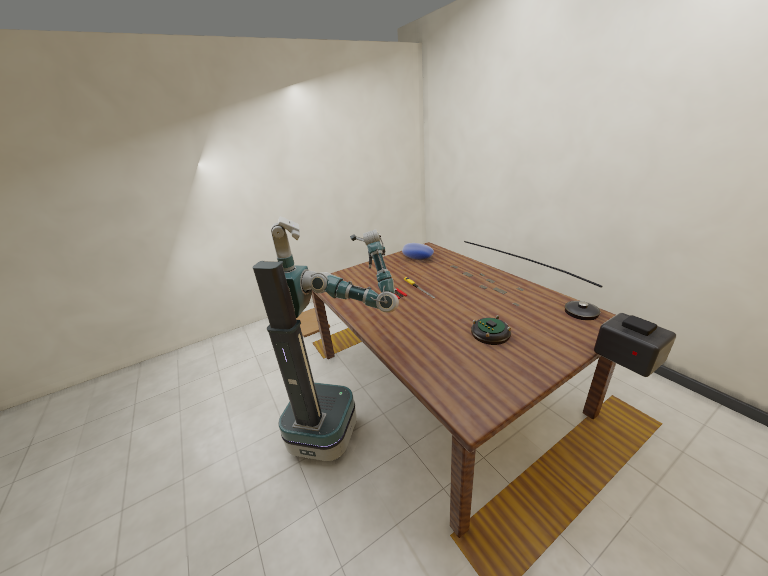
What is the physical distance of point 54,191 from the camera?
2182 mm

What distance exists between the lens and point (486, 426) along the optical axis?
1.17 metres

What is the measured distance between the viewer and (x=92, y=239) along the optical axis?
2.38 metres

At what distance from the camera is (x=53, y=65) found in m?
1.98

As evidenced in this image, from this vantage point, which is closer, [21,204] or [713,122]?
[713,122]

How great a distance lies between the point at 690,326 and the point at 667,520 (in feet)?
3.92

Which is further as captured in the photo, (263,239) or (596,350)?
(263,239)

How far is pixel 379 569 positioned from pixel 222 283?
2.54m

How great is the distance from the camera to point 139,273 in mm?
2613

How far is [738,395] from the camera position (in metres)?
1.93

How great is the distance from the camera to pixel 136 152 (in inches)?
91.89

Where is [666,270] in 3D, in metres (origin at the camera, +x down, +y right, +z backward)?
(-0.113, 1.825, -2.042)

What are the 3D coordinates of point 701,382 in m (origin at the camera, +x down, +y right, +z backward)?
(0.619, 2.081, -2.071)

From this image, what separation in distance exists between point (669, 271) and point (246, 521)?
2.88 metres

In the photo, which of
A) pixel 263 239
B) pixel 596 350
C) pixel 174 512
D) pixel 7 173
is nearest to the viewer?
pixel 596 350

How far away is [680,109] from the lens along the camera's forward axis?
175.6cm

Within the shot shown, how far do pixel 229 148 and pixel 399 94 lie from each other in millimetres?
1771

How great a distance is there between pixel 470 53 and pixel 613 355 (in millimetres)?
2715

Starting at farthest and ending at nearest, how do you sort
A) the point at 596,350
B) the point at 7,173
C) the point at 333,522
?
1. the point at 7,173
2. the point at 333,522
3. the point at 596,350

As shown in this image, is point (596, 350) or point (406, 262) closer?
point (596, 350)

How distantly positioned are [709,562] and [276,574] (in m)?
1.85

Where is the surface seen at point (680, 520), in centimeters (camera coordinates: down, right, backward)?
(107.9, 137.6, -146.6)

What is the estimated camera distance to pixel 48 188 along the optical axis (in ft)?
7.09
